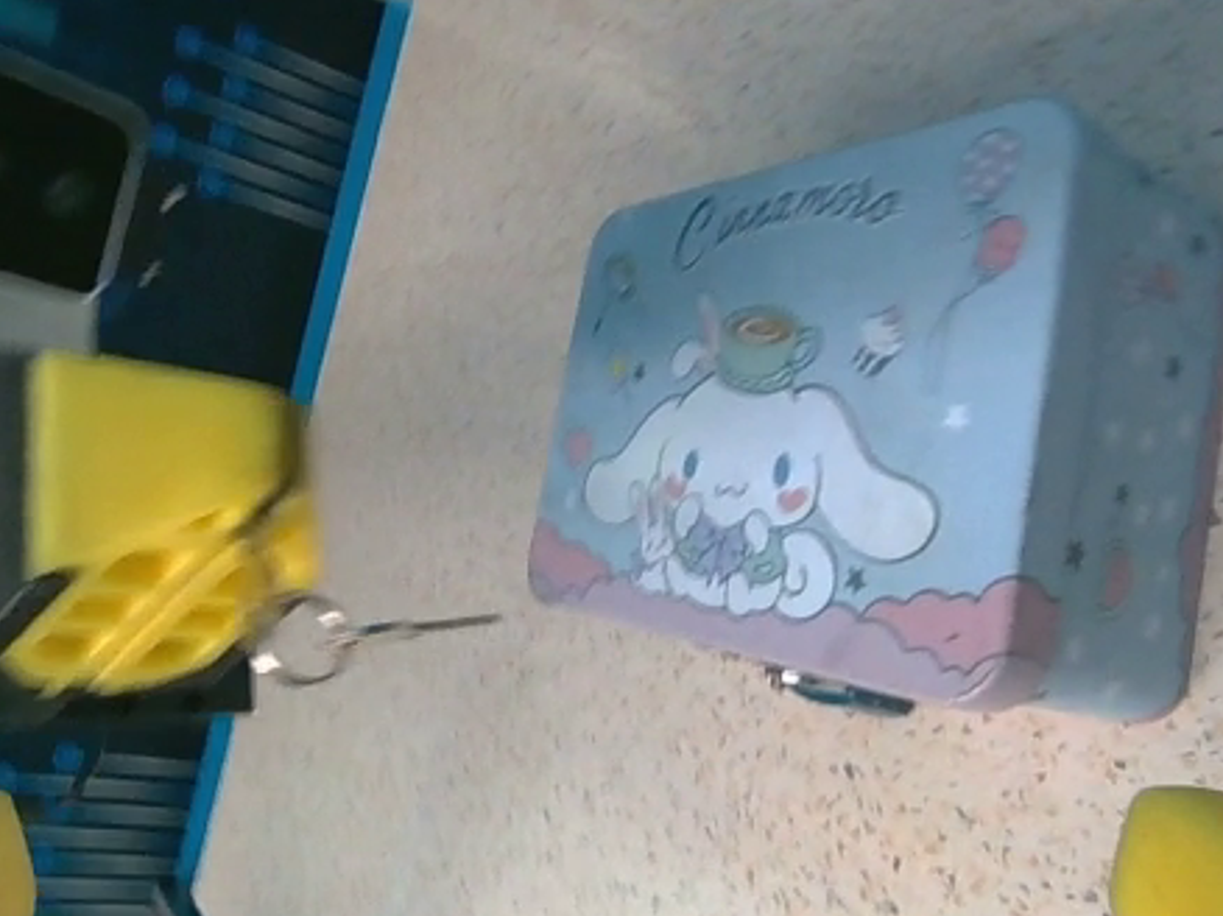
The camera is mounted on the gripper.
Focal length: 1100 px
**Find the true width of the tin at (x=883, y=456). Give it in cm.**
13.0 cm

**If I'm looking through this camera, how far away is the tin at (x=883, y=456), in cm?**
24.2 cm

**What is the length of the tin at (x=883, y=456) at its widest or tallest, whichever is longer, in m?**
0.184 m

